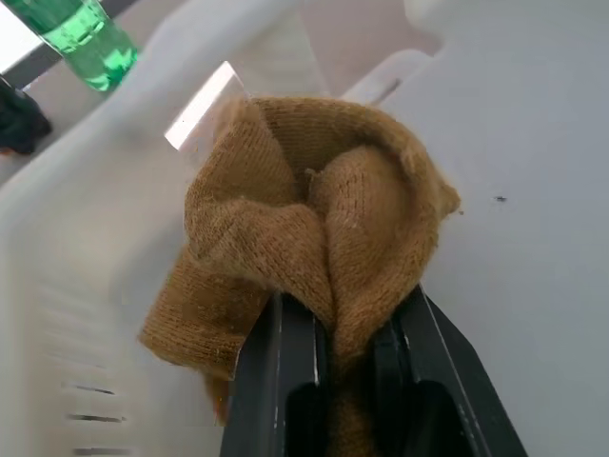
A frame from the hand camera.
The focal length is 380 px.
How much distance separates the camera from the mustard sock located at column 304, row 257, in mm?
67 millimeters
Give me the depth of point column 214, row 387. I need it in mm.
107 millimeters
Check whether the distance from the camera to point column 391, row 342 exceeds 39 millimeters. Answer yes or no.
Yes
How far apart are the mustard sock located at column 304, row 257 and point column 379, row 277 in real space, point to point, in mm?
13 millimeters
